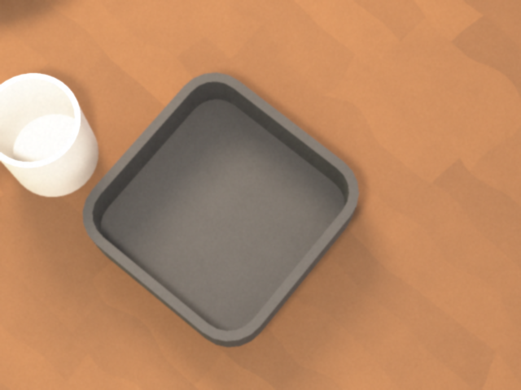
(1) If you measured straight from the tray at (221, 208) to the point at (510, 250) with a ruler, what would you get? Answer in cm. Round it. Number only.
Solution: 22
(2) what depth is the tray at (221, 208) at
Answer in cm. Round it. Number only.
Solution: 79
(3) What's the range from the camera to the point at (17, 73)? Answer in cm. Round it. Number only.
Solution: 82
(4) How far from the point at (265, 309) is the point at (72, 109)? Answer in cm. Round it. Number only.
Solution: 21
(5) Give me the range from the camera to the point at (259, 165). Answer in cm. Round it. Number only.
Solution: 80
(6) How far into the scene is the point at (466, 206), counting from the camera? Answer in cm. Round it. Number only.
Solution: 79
(7) How far off is the point at (72, 109) from whoever took this picture? Answer in cm. Round it. Number only.
Solution: 78
